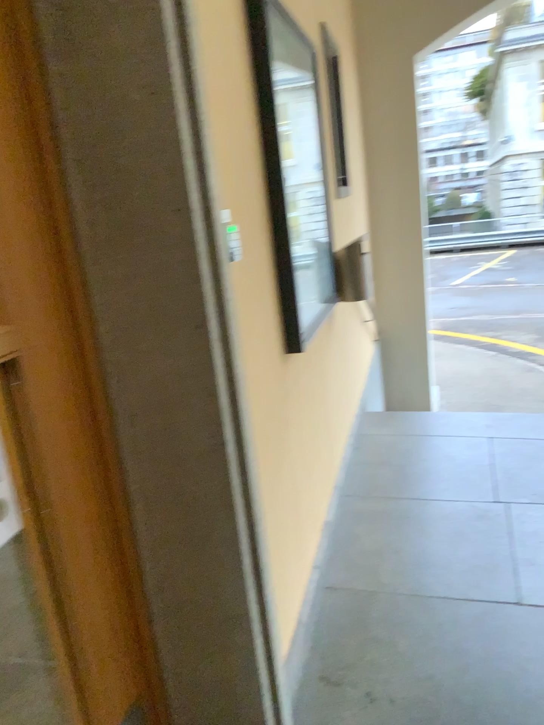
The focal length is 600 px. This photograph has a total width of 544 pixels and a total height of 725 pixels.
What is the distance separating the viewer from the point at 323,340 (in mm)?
2527

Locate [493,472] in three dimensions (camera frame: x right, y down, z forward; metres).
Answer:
(1.06, 0.57, 2.89)

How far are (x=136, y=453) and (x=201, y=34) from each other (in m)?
0.86

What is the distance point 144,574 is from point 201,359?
54cm

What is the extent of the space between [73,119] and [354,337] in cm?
234

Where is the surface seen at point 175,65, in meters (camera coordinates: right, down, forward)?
(-0.17, -0.53, 1.11)

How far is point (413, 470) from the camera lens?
9.84 ft

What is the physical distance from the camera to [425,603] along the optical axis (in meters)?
2.04

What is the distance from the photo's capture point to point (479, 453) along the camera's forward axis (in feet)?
10.2

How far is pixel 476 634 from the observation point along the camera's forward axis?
6.16 feet

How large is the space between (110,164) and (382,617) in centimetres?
164

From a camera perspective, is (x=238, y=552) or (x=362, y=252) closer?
(x=238, y=552)

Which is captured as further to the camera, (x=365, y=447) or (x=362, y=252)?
(x=365, y=447)

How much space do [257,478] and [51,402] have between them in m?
0.51

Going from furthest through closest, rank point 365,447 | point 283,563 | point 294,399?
point 365,447 → point 294,399 → point 283,563

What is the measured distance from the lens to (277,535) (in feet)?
5.67

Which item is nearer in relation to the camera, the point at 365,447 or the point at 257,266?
the point at 257,266

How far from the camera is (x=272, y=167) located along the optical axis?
1816 millimetres

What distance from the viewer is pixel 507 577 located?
2125 mm

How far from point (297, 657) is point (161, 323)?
114cm

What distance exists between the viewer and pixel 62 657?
4.92ft

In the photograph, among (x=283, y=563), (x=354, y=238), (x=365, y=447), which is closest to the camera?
(x=283, y=563)

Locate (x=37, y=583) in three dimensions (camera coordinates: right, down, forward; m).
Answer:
(-0.48, 0.47, 1.25)
